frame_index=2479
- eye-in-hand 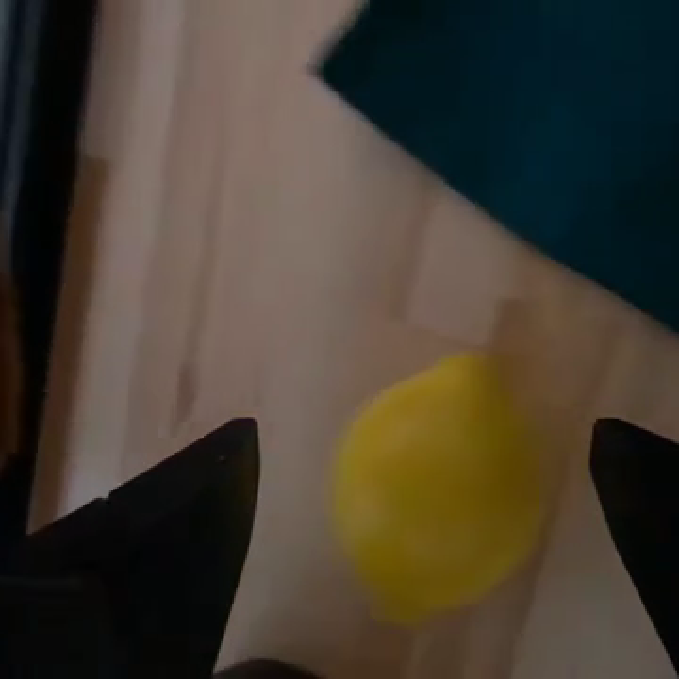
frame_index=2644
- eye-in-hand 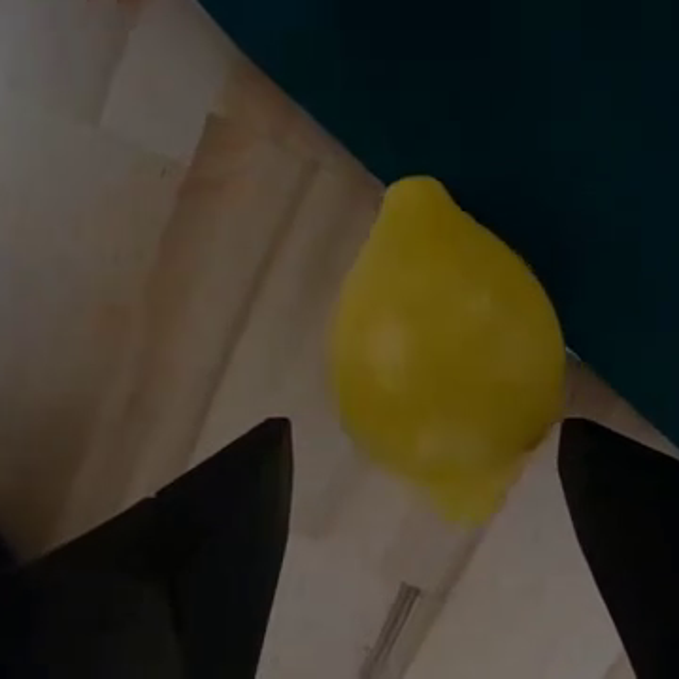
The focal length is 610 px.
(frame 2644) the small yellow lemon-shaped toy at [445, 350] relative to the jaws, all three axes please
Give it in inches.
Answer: right 0.1 inches, then up 0.7 inches, then forward 0.1 inches
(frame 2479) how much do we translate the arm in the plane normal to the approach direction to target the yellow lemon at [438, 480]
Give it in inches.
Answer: right 0.1 inches, then down 0.3 inches
